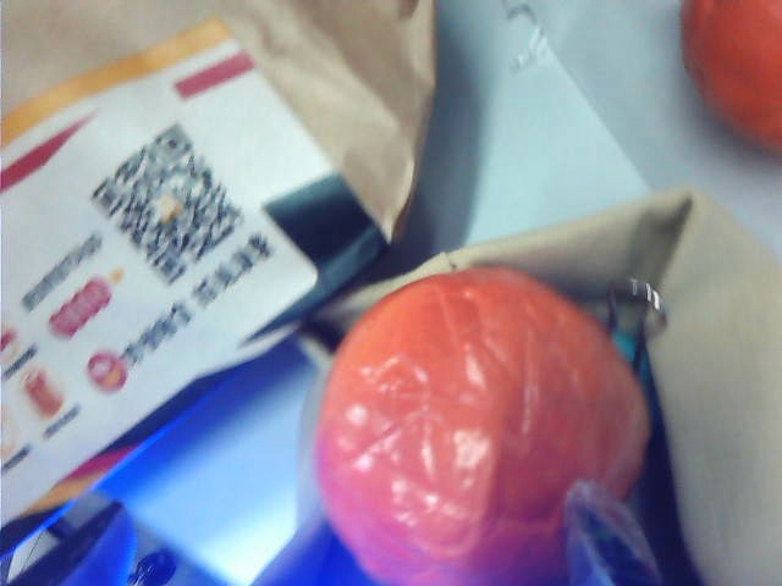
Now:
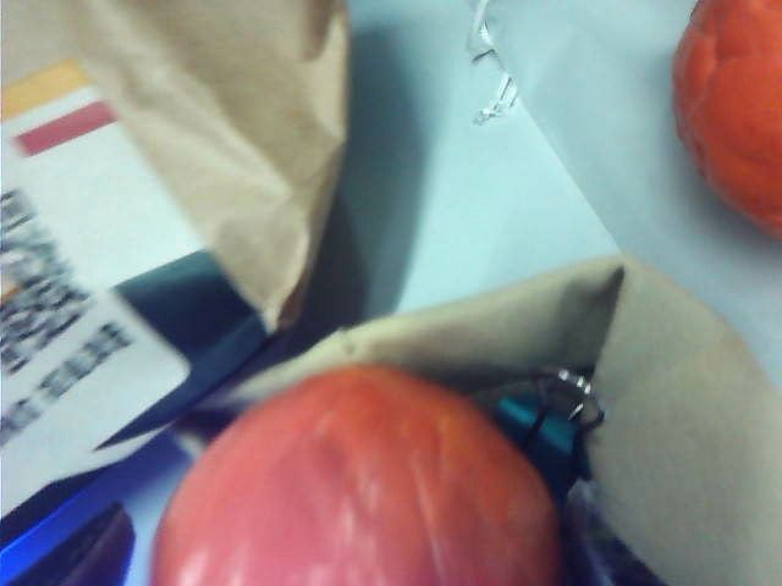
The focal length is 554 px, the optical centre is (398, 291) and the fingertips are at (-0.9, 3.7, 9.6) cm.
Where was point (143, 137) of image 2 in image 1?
[279, 81]
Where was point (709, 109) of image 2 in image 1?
[709, 41]
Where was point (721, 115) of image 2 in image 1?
[715, 47]
